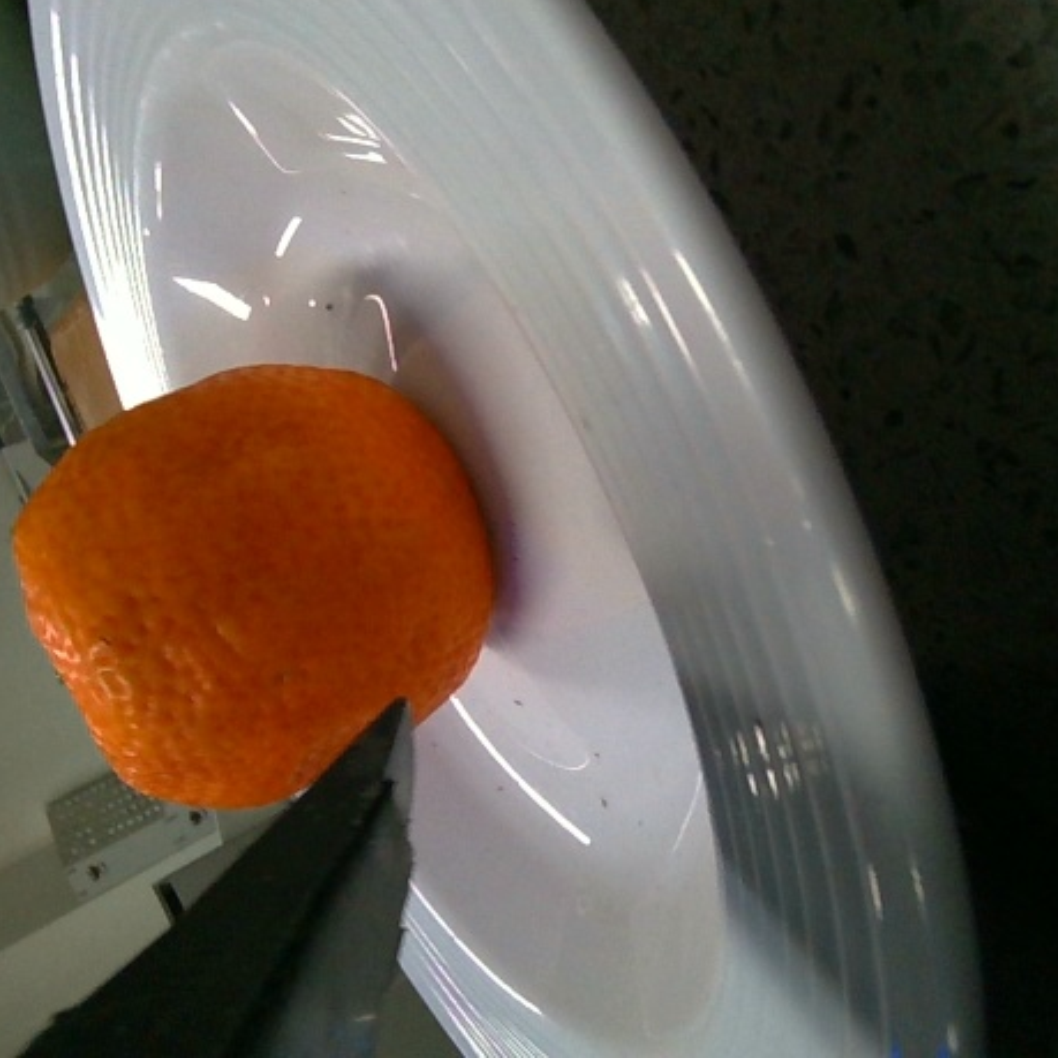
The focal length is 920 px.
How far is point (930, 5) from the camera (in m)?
0.07
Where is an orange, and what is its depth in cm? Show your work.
Position in the image: (254, 561)
Edges: (65, 682), (457, 462)
Size in pixels = sqrt((457 - 65)**2 + (682 - 462)**2) = 450 px
Real size ~ 6.4 cm
Depth = focal length * real size / size in pixels = 920 * 6.4 / 450 = 13.1 cm
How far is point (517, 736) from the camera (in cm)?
17.4
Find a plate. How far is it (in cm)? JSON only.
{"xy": [757, 907], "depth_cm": 8.1}
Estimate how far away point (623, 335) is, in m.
0.06
